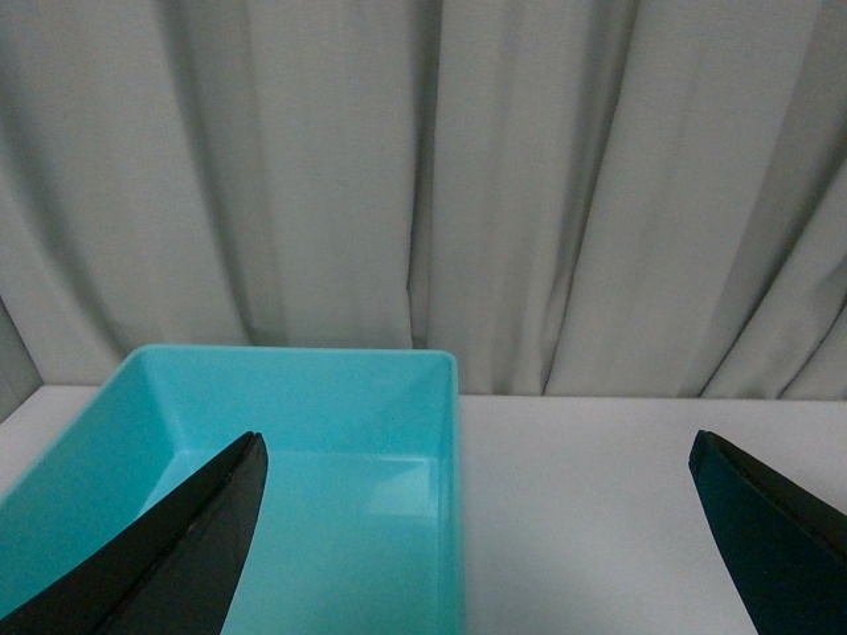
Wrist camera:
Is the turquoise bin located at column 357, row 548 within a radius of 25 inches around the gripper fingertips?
yes
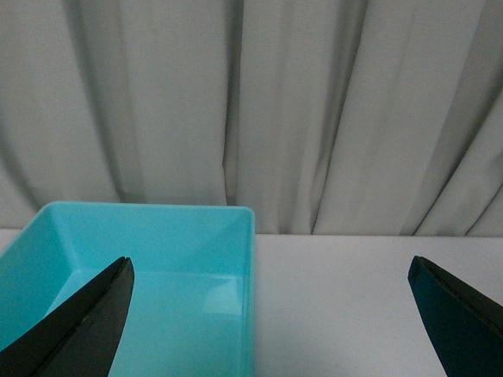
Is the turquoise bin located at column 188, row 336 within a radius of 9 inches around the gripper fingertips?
no
